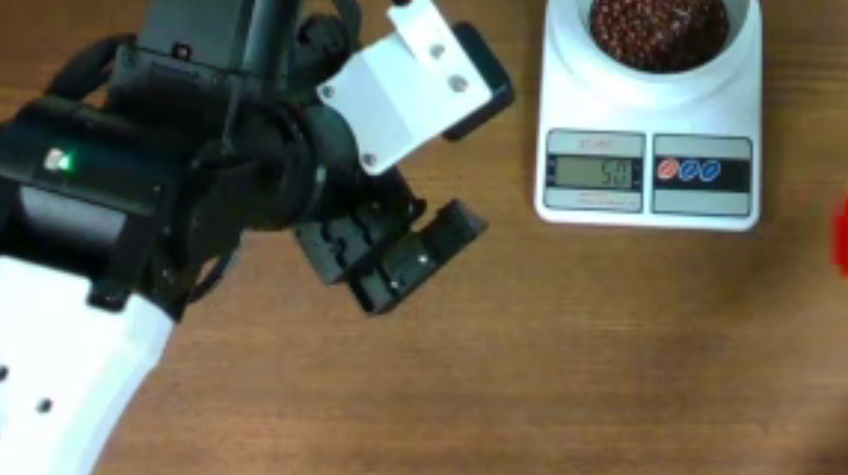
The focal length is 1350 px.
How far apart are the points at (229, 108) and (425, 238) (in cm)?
14.9
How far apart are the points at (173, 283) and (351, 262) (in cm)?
14.7
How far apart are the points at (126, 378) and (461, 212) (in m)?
0.198
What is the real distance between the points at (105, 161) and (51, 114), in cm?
3.1
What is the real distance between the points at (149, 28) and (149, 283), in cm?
10.8
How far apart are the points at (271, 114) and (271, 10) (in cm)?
6.3
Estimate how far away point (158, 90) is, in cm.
52.4
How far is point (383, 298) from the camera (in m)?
0.640
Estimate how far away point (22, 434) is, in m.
0.434
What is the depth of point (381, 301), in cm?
64.1
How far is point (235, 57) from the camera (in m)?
0.535
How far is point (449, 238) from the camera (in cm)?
63.2
